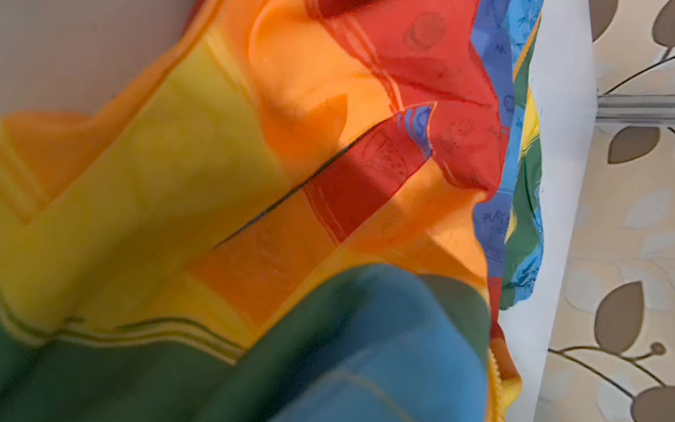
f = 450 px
Q: What's the depth of the point at (581, 359) in this frame?
(A) 1586 millimeters
(B) 729 millimeters
(C) 335 millimeters
(D) 3451 millimeters
A: B
Q: What's the depth of the point at (193, 114) in this frame?
(A) 97 millimeters
(B) 45 millimeters
A: A
Q: What's the depth of the point at (275, 4) in this frame?
(A) 119 millimeters
(B) 84 millimeters
(C) 41 millimeters
(D) 59 millimeters
A: A
Q: What's the depth of the point at (319, 150) in this frame?
(A) 278 millimeters
(B) 142 millimeters
A: B
Q: What's the depth of the point at (310, 109) in this frame?
(A) 133 millimeters
(B) 227 millimeters
(C) 389 millimeters
(D) 77 millimeters
A: A
Q: What's the depth of the point at (243, 112) in this frame?
(A) 23 millimeters
(B) 107 millimeters
(C) 50 millimeters
(D) 227 millimeters
A: B
